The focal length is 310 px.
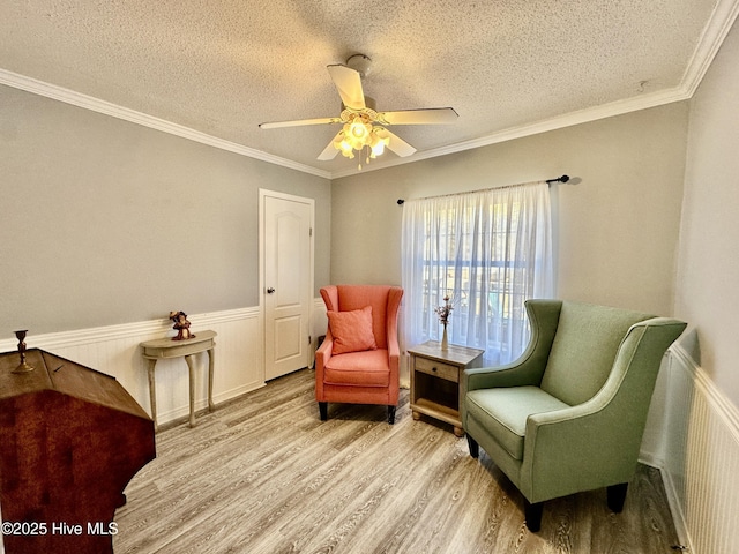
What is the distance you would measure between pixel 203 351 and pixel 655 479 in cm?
328

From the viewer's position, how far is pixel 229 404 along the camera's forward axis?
2.82m

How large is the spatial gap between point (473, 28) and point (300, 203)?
245 cm

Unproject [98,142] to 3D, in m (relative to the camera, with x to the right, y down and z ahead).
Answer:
(-1.88, -0.93, 2.13)

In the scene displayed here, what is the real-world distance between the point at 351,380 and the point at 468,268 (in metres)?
1.39

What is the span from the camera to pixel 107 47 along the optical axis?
1.58 metres

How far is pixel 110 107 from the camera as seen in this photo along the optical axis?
2146mm

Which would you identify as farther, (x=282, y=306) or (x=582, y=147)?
(x=282, y=306)

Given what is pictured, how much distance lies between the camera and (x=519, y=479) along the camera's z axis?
1513 mm

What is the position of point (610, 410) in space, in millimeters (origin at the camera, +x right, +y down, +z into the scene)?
(1163, 644, 1484)

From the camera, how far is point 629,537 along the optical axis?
58.0 inches

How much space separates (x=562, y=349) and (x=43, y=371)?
2.59 metres

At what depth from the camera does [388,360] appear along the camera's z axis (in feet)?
8.14

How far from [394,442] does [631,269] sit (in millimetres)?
2018

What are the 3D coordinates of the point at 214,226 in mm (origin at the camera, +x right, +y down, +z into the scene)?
(-1405, -454, 2779)

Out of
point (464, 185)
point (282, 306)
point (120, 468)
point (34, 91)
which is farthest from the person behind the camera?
point (282, 306)

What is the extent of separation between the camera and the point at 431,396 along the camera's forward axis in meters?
2.72

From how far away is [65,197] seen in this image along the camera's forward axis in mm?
2008

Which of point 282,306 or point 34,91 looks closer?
point 34,91

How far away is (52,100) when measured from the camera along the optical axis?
6.37 ft

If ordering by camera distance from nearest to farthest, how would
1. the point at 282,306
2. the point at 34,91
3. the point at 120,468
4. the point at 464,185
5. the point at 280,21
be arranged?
the point at 120,468 → the point at 280,21 → the point at 34,91 → the point at 464,185 → the point at 282,306

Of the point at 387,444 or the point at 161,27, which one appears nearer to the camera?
the point at 161,27

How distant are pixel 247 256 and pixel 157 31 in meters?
1.87
